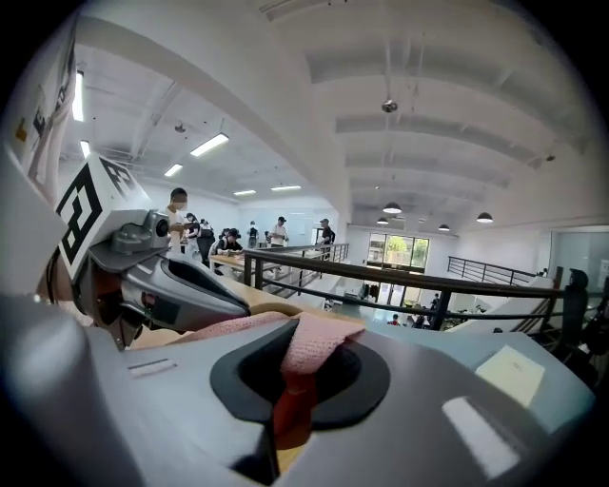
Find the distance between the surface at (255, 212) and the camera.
Around 666.0cm.
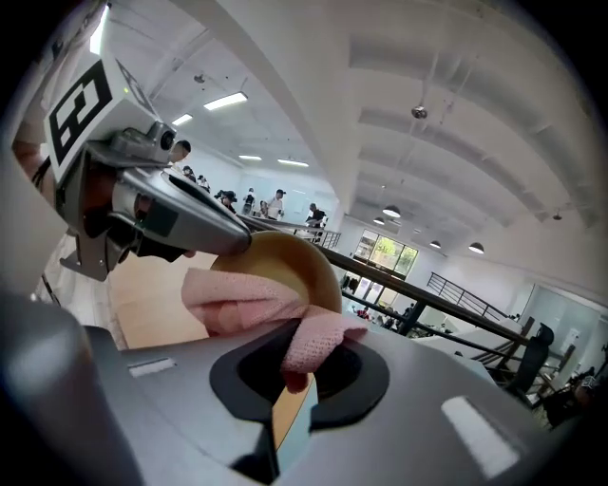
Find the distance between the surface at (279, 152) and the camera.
Around 544.8cm.
